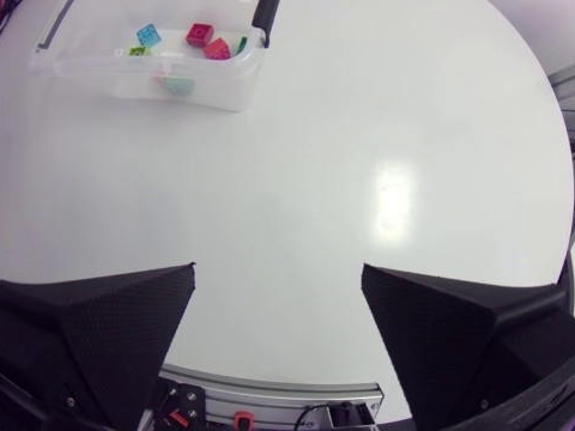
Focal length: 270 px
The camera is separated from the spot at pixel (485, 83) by 0.369 meters.
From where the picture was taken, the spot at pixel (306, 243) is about 0.363 meters away.
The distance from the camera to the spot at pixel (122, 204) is 0.348 meters.
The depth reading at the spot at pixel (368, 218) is 0.366 meters.
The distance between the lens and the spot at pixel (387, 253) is 0.369 meters.
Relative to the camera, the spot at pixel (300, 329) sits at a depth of 0.367 meters.
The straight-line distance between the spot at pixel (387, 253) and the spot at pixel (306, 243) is 0.119 meters.
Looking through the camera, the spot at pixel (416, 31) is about 0.359 meters away.
